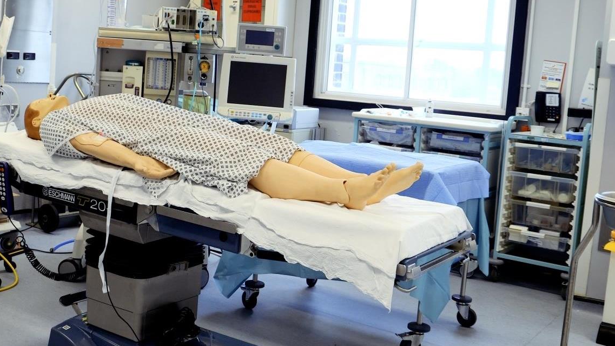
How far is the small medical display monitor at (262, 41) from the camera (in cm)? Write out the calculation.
Endpoints: (237, 37), (288, 41)
Real span ≈ 28.4 cm
Span in the image = √((288 − 237)² + (41 − 37)²) = 51 px
Focal length ≈ 730 px
Distance = focal length × real span / span in the image = 730 × 28.4 / 51 = 406.5 cm
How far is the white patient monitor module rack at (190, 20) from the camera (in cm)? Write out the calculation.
Endpoints: (157, 17), (217, 21)
Real span ≈ 30.1 cm
Span in the image = √((217 − 157)² + (21 − 17)²) = 60 px
Distance = focal length × real span / span in the image = 730 × 30.1 / 60 = 366.2 cm
